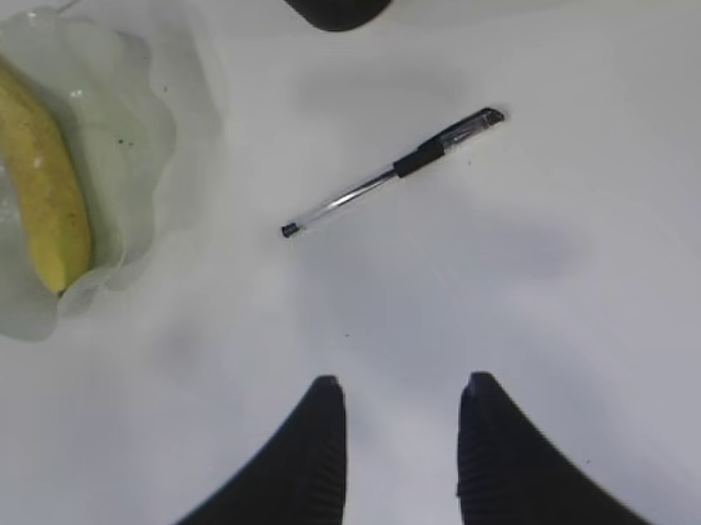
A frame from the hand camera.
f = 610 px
Prompt: I need the approach-axis distance from the fingertips to the pen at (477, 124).
Response: 23.9 centimetres

Prompt: how far left right up down to get on the pen
Response: Right 4.9 centimetres, then up 0.3 centimetres

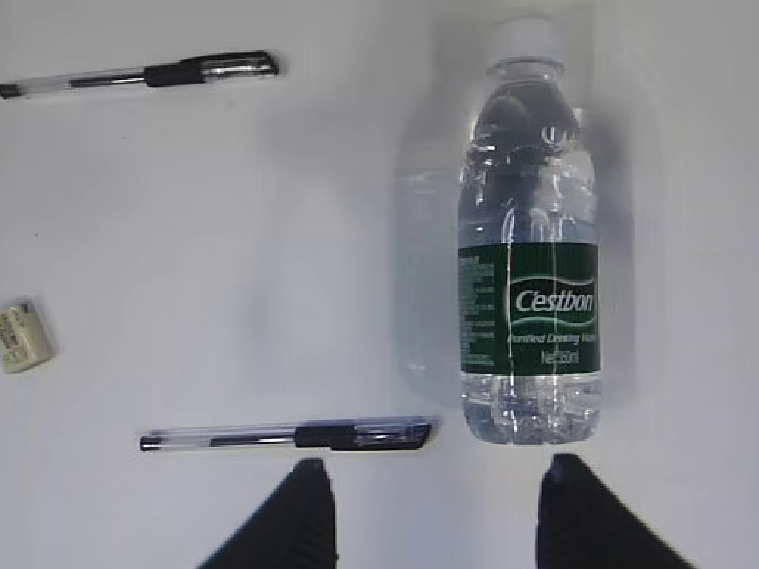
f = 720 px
Prompt: I need the approach-axis distance from the fingertips to the white cap.
Response: 22.1 centimetres

Prompt: how far left right up down to get on the white cap
Response: Right 4.2 centimetres, then up 5.7 centimetres

